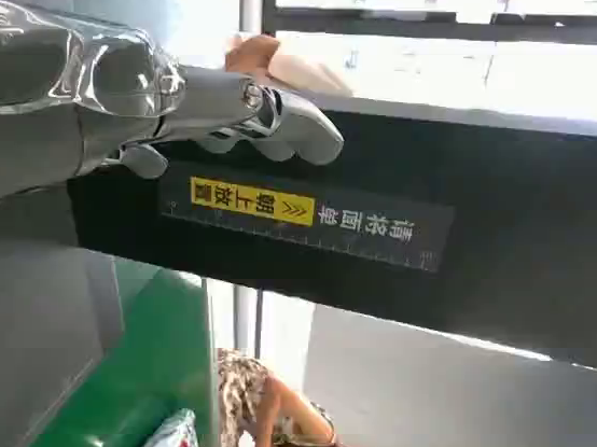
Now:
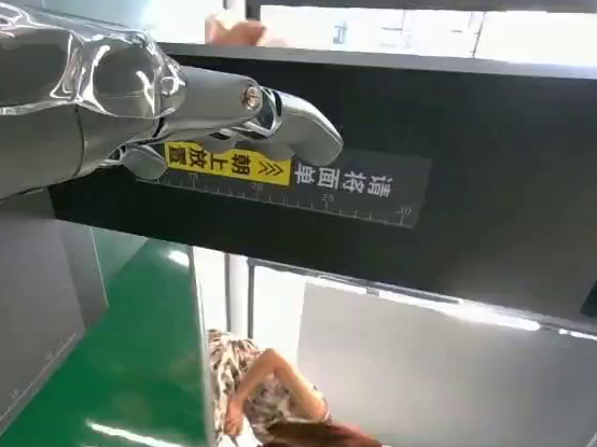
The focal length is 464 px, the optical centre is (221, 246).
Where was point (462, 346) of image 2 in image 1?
[472, 374]
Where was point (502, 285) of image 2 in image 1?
[521, 331]
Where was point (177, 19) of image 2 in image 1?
[200, 51]
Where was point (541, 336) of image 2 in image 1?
[553, 367]
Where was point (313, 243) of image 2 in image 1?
[333, 282]
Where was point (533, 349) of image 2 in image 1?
[545, 380]
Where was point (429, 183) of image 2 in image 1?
[451, 230]
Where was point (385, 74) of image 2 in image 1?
[410, 126]
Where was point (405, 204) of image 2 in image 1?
[427, 249]
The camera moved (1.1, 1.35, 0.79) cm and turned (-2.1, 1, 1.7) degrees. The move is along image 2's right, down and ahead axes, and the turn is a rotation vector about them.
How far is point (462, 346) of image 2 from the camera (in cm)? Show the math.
In image 1: (472, 374)
Lens distortion: small
Without the rotation = (472, 374) rotated by (2.1, -1, -1.7) degrees = (463, 348)
Shift in y = 348 - 346 = 2 px, too small to triangulate
Depth ≈ 264.7 cm
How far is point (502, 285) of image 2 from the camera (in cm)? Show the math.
In image 1: (521, 331)
Lens distortion: small
Without the rotation = (521, 331) rotated by (2.1, -1, -1.7) degrees = (510, 304)
Shift in y = 304 - 285 = 19 px
Pixels from centre = 304 - 246 = 58 px
Depth = (focal length · move down - pixels from centre · move ahead) / shift = (464 · 1.35 - 58 · 0.79) / 19 = (626.4 - 45.82) / 19 = 580.58 / 19 = 30.6 cm
